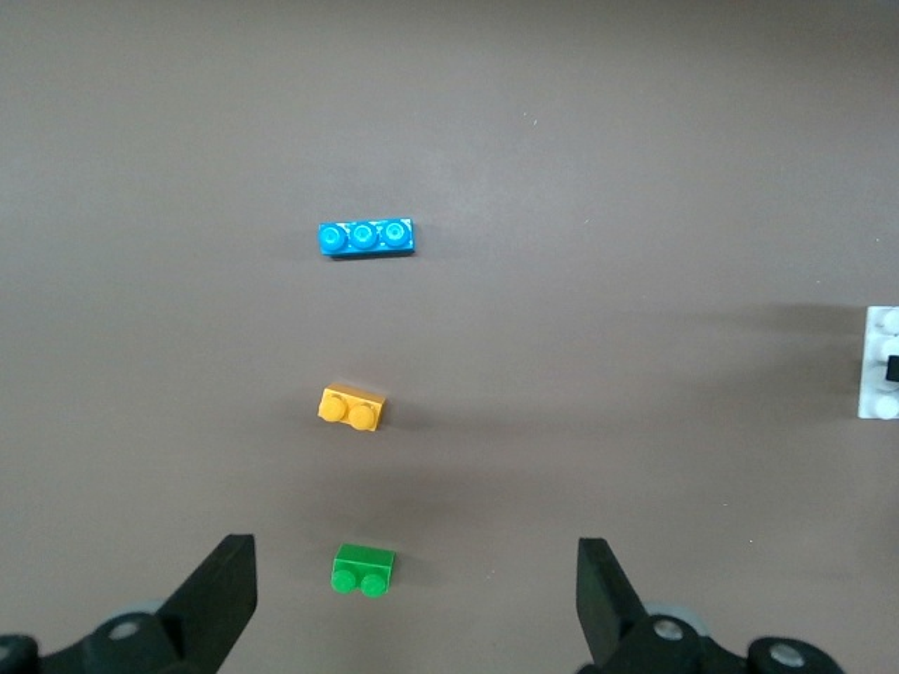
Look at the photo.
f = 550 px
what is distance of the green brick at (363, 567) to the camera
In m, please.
About 0.586 metres.
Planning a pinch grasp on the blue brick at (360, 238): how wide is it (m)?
0.035 metres or so.
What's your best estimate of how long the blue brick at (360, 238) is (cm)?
9.3 centimetres end to end.
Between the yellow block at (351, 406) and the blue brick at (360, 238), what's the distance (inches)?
Best guess: 6.8 inches.
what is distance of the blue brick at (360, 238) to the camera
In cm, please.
I'd say 54.1 centimetres.
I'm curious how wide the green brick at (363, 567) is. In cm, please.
I'd say 4.3 centimetres.
